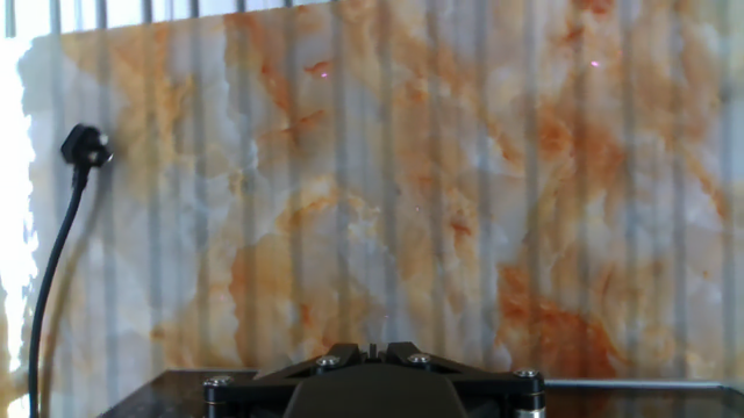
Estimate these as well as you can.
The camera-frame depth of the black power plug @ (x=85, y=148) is 16.8 inches.
